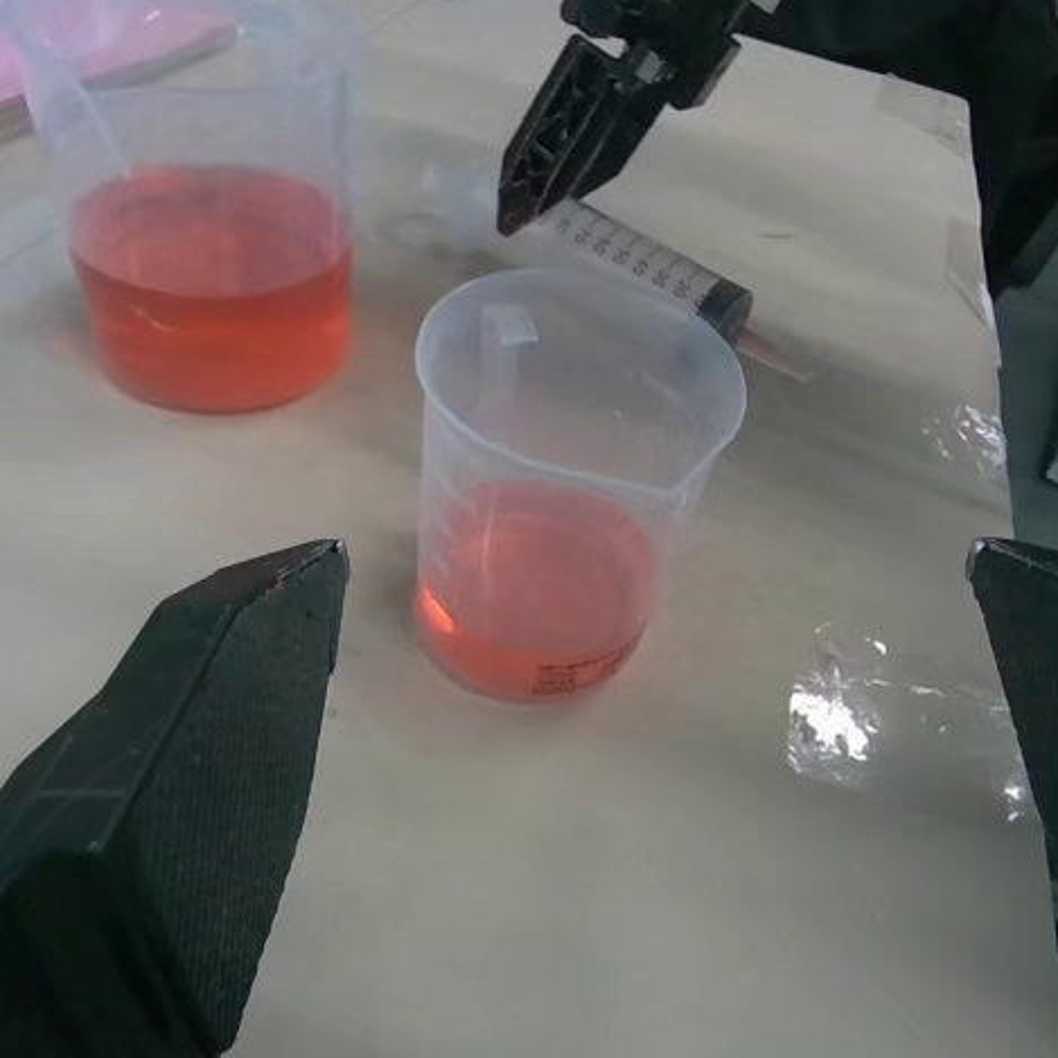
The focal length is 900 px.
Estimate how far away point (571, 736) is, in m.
0.217
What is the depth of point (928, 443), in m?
0.333
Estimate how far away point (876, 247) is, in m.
0.431
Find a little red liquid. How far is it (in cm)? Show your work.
Location: (195, 280)
Endpoints: (84, 289), (348, 289)
Size in the image = 348 - 84 = 264 px
Actual size ≈ 7.4 cm
Distance from the camera = focal length · actual size / size in the image = 900 · 7.4 / 264 = 25.2 cm
